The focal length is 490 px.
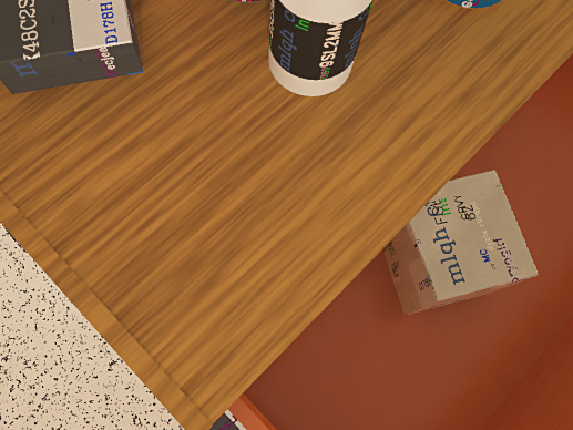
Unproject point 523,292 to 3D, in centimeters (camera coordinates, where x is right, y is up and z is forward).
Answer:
(17.7, -5.8, 37.2)

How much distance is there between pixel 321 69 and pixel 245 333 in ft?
0.44

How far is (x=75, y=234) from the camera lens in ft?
0.77

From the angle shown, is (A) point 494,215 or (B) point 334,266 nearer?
(B) point 334,266

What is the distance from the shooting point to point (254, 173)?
0.25m

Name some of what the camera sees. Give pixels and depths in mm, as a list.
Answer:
- box [459,246]: 308 mm

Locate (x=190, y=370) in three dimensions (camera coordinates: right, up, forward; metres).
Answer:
(-0.044, -0.070, 0.219)

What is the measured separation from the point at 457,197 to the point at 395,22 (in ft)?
0.37

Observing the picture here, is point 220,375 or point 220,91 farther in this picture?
point 220,91

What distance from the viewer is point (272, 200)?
248mm

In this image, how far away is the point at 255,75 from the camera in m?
0.27

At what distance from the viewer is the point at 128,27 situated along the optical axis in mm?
244

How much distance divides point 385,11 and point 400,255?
0.508 feet

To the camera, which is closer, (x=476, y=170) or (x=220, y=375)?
(x=220, y=375)

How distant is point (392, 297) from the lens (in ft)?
1.19

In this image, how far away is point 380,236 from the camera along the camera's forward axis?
0.24 m

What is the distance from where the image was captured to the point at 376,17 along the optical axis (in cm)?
28.8

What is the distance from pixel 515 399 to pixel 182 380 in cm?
23.8
